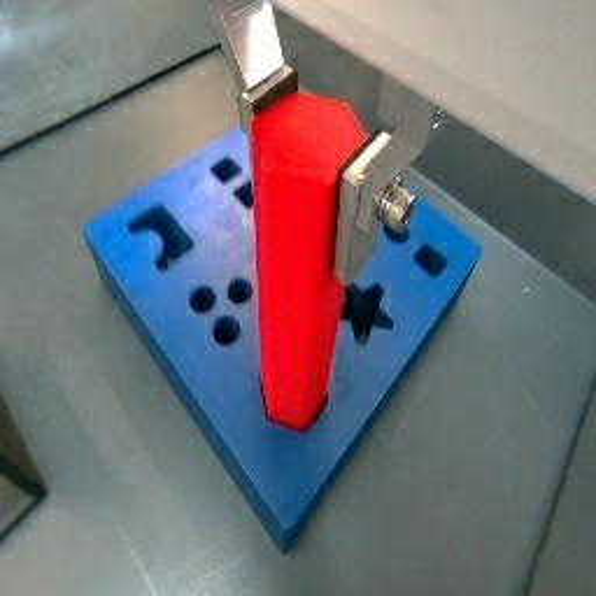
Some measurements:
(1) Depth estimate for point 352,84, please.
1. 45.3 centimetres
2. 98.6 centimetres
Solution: 1. 45.3 centimetres
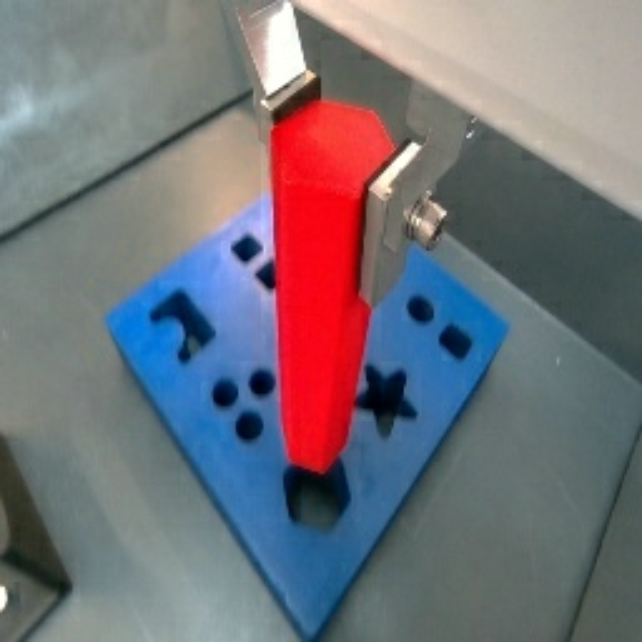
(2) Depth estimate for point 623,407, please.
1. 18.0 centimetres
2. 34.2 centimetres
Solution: 2. 34.2 centimetres
